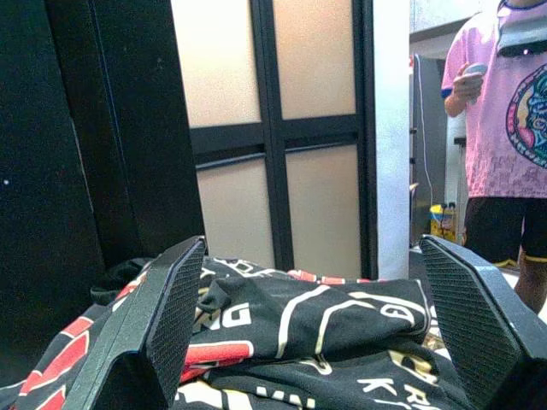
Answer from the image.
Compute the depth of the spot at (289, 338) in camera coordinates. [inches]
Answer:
7.8 inches
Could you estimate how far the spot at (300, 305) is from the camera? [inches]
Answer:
8.7 inches
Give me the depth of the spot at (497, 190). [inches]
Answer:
40.8 inches
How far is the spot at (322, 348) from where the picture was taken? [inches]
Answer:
8.2 inches
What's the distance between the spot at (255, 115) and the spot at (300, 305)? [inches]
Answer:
26.4 inches
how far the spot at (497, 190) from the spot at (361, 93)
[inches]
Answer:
20.1 inches
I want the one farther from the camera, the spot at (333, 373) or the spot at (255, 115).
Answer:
the spot at (255, 115)
